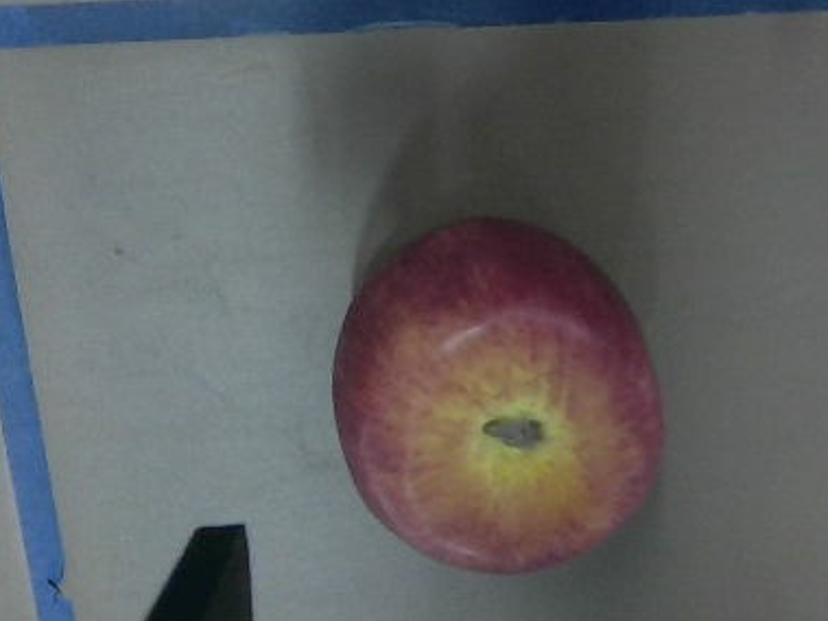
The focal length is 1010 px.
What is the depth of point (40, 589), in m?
0.279
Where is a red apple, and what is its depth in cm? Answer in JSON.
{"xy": [499, 392], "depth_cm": 21.1}
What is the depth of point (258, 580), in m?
0.285
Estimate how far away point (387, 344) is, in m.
0.215
